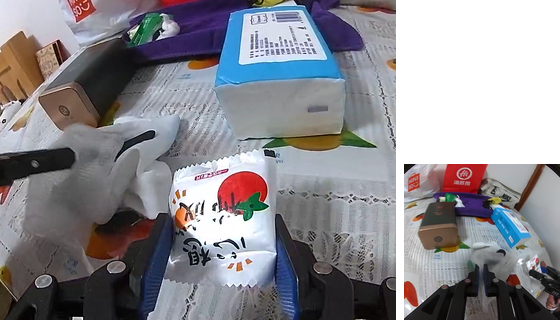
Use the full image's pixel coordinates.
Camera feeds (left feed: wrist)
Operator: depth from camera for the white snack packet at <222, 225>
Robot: 4.1 inches
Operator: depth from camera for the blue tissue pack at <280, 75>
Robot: 5.9 inches
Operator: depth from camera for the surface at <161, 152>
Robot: 8.0 inches
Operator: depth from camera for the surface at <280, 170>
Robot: 6.6 inches
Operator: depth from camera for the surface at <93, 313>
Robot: 2.2 inches
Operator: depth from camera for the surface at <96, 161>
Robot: 7.2 inches
